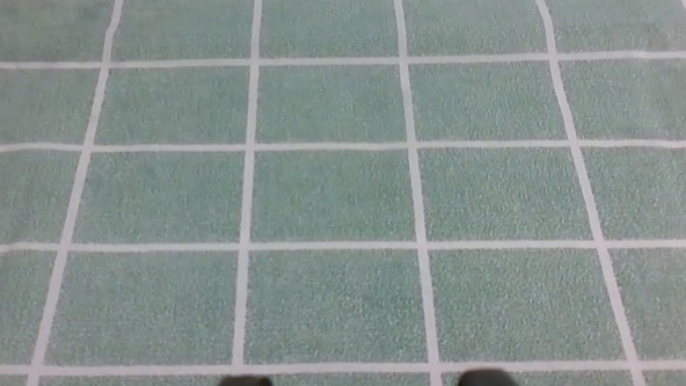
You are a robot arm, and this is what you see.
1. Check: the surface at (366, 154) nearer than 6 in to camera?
no
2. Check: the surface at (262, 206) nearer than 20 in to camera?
yes
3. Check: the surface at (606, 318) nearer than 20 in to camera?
yes
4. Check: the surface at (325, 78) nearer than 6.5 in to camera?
no
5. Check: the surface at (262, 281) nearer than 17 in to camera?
yes
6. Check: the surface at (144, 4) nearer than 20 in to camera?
yes
